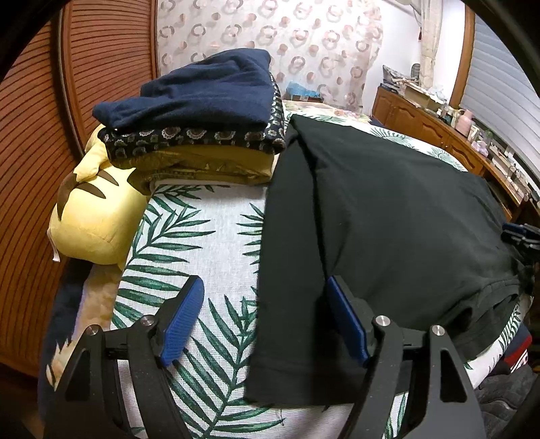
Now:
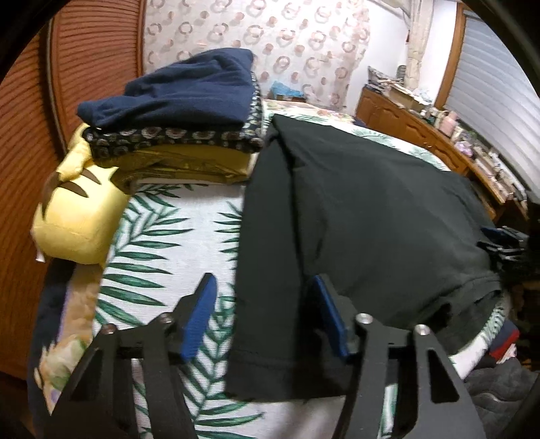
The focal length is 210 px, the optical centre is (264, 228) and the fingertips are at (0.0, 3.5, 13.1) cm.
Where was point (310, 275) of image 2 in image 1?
[328, 277]
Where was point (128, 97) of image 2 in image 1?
[145, 98]
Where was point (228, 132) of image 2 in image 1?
[250, 132]
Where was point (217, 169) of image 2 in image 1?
[239, 170]
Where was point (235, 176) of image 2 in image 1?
[257, 177]
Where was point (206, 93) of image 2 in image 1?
[224, 93]
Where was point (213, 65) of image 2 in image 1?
[230, 65]
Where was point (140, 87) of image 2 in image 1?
[157, 88]
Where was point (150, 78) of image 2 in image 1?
[165, 79]
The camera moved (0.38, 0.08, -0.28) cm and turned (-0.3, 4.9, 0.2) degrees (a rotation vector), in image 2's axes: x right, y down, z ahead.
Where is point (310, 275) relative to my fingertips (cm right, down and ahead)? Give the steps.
Match in image 1: (328, 277)
Lens distortion: small
With the camera's turn undone = (328, 277) rotated by (0.3, -4.9, -0.2) degrees = (309, 275)
Disparity in x = 309 − 310 = -1 px, too small to triangulate
Estimated depth ≈ 12.9 cm
Right of the camera ≈ 3.0 cm
Down from the camera ≈ 2.9 cm
Offset = (right, down, depth) − fingertips = (3.0, 2.9, 12.9) − (0.0, 3.5, 13.1) = (3.0, -0.6, -0.2) cm
Between the fingers? maybe
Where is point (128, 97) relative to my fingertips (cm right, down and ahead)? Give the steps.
Match in image 1: (145, 98)
Lens distortion: too large to triangulate
Estimated depth ≈ 14.6 cm
Right of the camera ≈ -13.7 cm
Down from the camera ≈ -13.3 cm
Offset = (right, down, depth) − fingertips = (-13.7, -13.3, 14.6) − (0.0, 3.5, 13.1) = (-13.7, -16.8, 1.5) cm
Between the fingers? no
